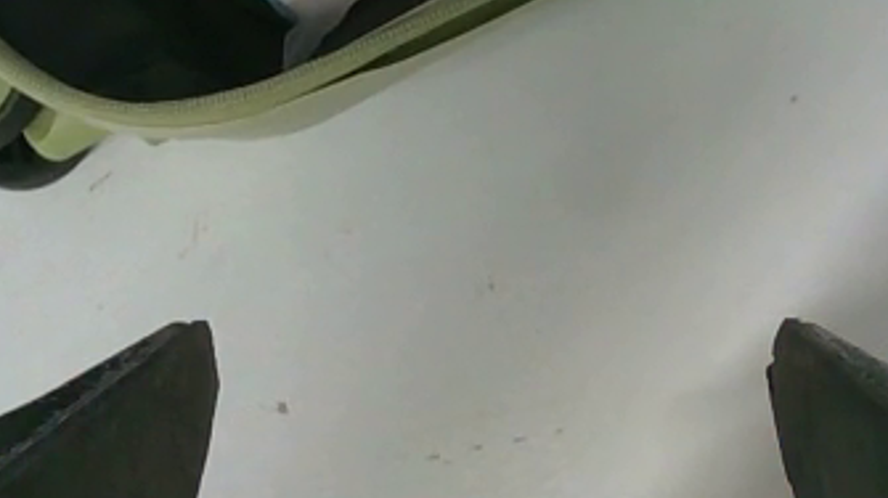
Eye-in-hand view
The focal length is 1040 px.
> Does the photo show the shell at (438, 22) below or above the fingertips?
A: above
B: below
A: above
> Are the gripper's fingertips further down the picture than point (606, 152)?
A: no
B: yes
B: yes
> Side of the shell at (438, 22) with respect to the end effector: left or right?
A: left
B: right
A: left
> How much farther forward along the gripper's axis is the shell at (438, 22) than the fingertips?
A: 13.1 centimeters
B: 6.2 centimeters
A: 13.1 centimeters
